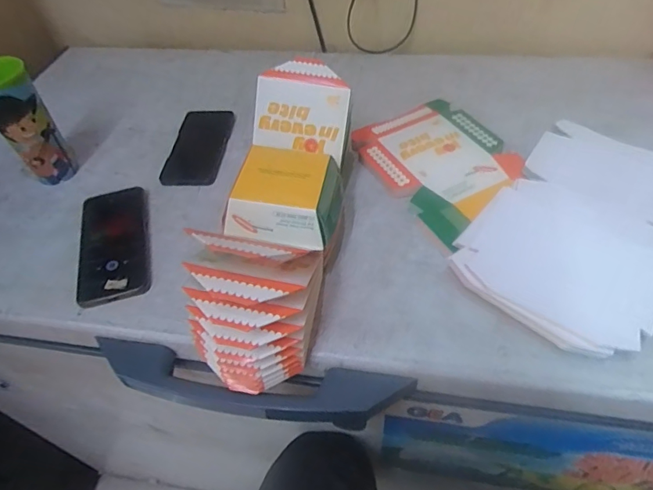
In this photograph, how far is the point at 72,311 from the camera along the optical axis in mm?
507

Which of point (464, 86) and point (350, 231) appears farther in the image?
point (464, 86)

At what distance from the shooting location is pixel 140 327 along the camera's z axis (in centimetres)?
50.1

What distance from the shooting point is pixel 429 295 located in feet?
1.630

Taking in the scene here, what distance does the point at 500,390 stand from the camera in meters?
0.440

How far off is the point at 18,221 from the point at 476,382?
0.618 m

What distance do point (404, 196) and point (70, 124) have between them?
545 mm

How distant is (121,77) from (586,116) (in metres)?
0.756

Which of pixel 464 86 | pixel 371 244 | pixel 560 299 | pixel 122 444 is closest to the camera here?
pixel 560 299

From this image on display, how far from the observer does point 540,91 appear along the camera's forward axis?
72.8 cm

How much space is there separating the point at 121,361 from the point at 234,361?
0.541 feet

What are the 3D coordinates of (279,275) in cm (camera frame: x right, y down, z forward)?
(-4.0, 2.6, 39.0)

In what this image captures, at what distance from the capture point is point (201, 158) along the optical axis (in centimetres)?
65.9

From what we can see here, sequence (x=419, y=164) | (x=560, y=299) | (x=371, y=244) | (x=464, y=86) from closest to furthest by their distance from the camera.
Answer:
(x=560, y=299), (x=371, y=244), (x=419, y=164), (x=464, y=86)

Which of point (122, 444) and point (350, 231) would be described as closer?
point (350, 231)

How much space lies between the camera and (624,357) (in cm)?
43.9

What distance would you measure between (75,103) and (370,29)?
1.718 feet

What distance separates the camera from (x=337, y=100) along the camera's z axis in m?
0.518

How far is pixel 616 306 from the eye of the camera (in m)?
0.445

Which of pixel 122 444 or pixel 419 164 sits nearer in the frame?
pixel 419 164

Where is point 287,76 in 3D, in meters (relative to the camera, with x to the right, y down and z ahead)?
(-0.044, -0.189, 0.518)

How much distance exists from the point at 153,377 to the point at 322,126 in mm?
333

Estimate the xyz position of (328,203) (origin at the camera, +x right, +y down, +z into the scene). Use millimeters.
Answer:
(2, -44, 483)
